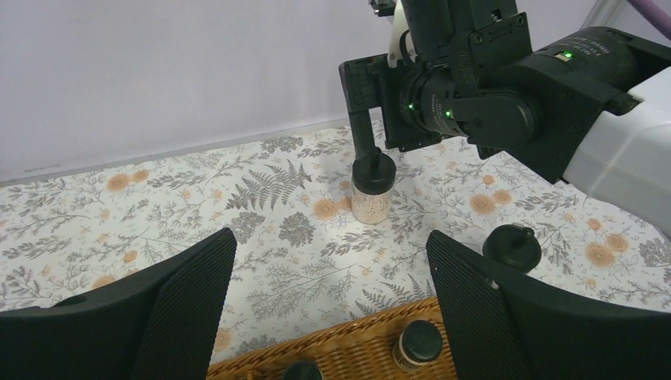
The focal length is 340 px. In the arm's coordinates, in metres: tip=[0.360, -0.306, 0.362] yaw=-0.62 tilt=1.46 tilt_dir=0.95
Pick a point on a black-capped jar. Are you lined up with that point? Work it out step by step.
Black-capped jar: at (418, 347)
Going straight down, the gripper lands at: (339, 357)
Offset right in the picture ≈ 0.081 m
Offset up in the picture ≈ -0.006 m, ignoring height (the point only appears above the landing spot because of the viewpoint)
Picture right, in the arm's axes = (cos(yaw), sin(yaw)) = (cos(-0.62), sin(-0.62)) = (0.814, -0.581)
Picture up, in the arm's axes = (-sin(yaw), cos(yaw)) = (0.581, 0.814)
Move = offset right × picture right + offset up × picture up = 0.081 × (0.814, -0.581) + (-0.006) × (0.581, 0.814) = (0.062, -0.052) m
Target = tip + move = (0.360, -0.306) + (0.062, -0.052) = (0.422, -0.358) m
Distance to move = √(0.062² + (-0.052)²) = 0.081 m
Lined up (within 0.02 m)? 0.081 ≥ 0.02, so no
